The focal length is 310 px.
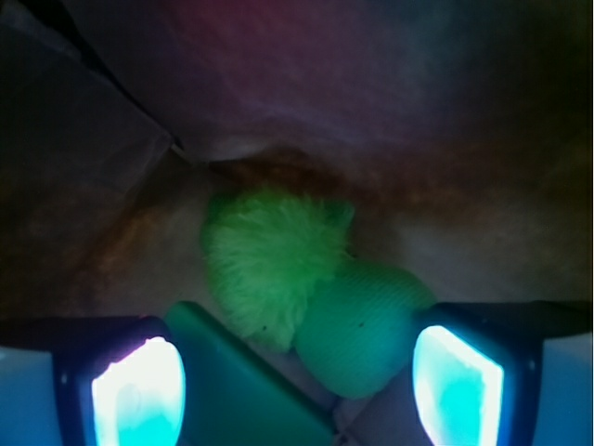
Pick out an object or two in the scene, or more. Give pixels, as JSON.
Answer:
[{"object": "green animal", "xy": [289, 269]}, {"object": "flat darker green block", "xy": [251, 381]}, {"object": "brown paper bag", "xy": [326, 111]}]

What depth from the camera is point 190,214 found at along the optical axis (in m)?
0.104
